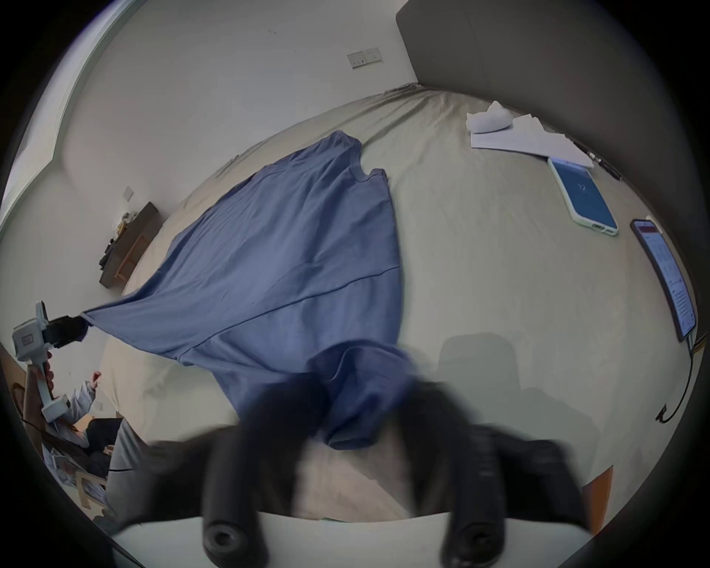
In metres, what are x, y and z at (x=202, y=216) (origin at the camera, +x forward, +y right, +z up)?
(0.528, -0.483, 0.216)

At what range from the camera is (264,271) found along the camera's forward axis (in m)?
0.24

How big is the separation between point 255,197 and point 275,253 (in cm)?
24.2

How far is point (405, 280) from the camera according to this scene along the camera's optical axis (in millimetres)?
172

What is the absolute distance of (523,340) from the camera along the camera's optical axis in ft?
0.37

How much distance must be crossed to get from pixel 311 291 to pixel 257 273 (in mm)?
102

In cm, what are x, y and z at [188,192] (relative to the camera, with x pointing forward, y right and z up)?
(123.6, -134.1, 74.2)

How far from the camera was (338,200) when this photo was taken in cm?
26.6

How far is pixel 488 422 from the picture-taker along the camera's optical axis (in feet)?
0.31

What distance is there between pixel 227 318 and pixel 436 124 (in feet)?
1.68

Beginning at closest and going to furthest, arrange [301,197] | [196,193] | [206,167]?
[301,197], [196,193], [206,167]

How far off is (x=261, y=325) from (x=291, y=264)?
74 mm

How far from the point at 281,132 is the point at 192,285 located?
116.6cm

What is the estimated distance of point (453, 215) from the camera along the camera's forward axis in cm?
19.0

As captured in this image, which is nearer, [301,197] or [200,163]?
[301,197]

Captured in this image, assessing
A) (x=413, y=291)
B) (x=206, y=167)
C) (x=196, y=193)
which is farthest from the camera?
(x=206, y=167)

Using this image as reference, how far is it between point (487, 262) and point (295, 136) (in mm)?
901

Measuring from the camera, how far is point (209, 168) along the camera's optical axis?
113.5 centimetres

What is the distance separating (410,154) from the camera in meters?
0.29

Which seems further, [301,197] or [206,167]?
[206,167]

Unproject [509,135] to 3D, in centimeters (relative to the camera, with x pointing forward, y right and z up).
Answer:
(24.2, 27.3, 26.4)

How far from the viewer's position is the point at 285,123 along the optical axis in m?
1.00
